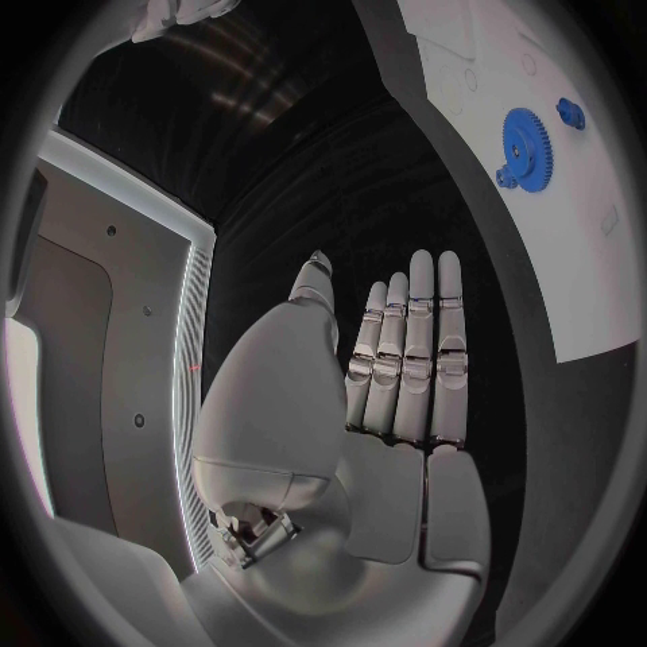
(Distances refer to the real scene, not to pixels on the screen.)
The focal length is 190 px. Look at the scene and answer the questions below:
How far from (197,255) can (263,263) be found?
0.82 meters

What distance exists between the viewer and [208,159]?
2.883 ft

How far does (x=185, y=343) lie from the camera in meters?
1.09

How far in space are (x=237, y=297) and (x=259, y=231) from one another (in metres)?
0.33

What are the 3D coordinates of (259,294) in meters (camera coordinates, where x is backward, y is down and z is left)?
(-0.847, -0.116, 0.318)

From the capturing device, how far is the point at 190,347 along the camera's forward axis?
111.3 cm

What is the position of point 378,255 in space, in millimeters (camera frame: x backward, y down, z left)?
(-548, -176, -171)

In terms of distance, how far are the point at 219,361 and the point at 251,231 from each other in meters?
0.67

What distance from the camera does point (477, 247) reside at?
1.253 ft

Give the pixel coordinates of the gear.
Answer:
(527, 139)

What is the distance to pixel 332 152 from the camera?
0.75 m

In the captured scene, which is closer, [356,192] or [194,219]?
[356,192]

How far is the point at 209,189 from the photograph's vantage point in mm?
1071

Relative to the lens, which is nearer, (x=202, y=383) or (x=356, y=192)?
(x=356, y=192)

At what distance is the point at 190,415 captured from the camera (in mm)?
1015

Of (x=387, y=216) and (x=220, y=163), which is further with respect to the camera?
(x=220, y=163)

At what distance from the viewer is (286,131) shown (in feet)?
2.82

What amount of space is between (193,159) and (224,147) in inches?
9.58
